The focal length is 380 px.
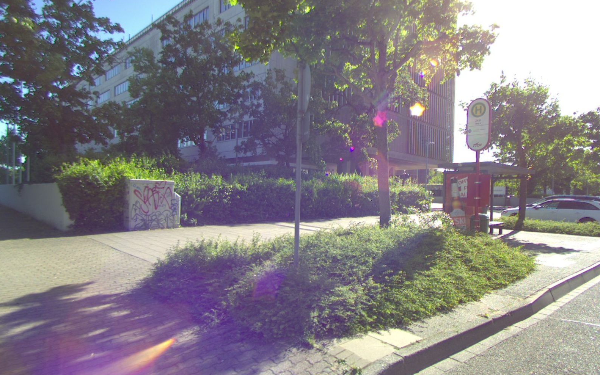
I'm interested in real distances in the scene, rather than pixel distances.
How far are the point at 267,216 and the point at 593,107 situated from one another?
21.9m

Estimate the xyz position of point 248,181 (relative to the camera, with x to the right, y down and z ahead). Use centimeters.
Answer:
(-206, -22, 1523)

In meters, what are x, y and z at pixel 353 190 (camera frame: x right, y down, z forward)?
(2.80, 0.17, 19.81)

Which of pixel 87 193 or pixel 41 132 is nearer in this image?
pixel 87 193

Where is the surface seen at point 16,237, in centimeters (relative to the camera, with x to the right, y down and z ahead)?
(-698, 119, 918)

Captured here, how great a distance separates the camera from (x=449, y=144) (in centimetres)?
4671

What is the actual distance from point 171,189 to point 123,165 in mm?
1607

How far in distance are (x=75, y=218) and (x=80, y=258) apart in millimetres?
4221

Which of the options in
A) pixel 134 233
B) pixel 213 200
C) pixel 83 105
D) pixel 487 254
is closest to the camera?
pixel 487 254

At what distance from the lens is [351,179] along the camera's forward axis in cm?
2314

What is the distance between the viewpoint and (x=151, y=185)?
11697 mm

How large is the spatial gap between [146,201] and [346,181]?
1128cm

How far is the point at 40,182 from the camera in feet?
41.2

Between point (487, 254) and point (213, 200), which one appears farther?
point (213, 200)

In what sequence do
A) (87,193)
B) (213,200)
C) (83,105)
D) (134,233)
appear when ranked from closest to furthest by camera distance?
1. (134,233)
2. (87,193)
3. (213,200)
4. (83,105)

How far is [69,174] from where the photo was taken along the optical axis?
35.1ft

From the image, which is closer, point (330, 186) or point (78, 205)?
point (78, 205)

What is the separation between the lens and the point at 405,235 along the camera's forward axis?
6.07 m

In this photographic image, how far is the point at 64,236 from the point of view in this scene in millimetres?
9527

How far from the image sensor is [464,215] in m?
11.6

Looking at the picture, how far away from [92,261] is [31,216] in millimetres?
8450

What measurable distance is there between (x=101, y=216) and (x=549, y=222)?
664 inches

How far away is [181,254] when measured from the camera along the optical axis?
5425 millimetres
